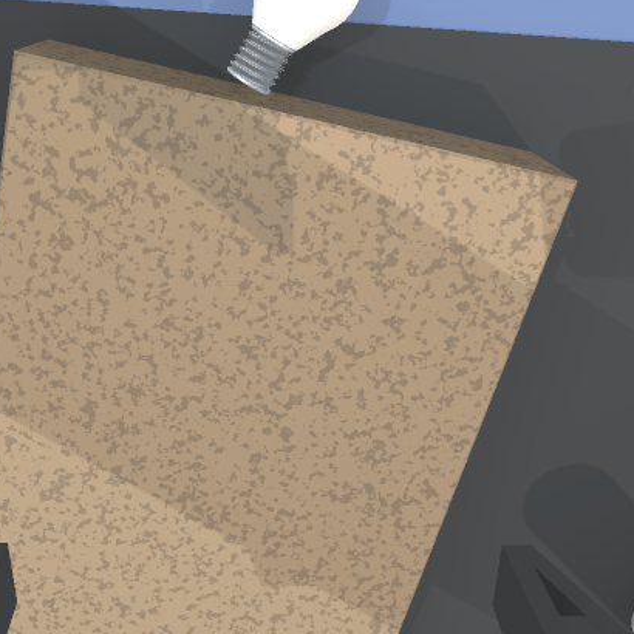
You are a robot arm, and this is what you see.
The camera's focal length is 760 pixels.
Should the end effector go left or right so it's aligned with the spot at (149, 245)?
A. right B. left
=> B
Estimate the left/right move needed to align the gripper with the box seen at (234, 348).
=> 0.005 m to the left
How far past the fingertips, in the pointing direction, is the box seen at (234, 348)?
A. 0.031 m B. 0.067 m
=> B
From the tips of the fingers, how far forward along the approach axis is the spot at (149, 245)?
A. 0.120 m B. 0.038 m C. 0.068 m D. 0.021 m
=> C
